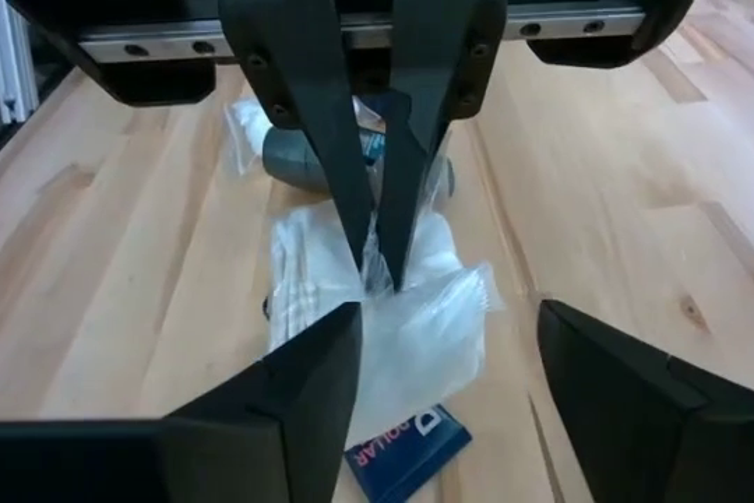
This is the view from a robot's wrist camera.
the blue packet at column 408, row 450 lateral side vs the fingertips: left
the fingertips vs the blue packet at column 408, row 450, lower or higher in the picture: higher
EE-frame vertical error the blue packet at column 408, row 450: down: 8 cm
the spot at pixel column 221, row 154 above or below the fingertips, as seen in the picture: above
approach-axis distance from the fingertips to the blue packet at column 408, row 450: 4 cm
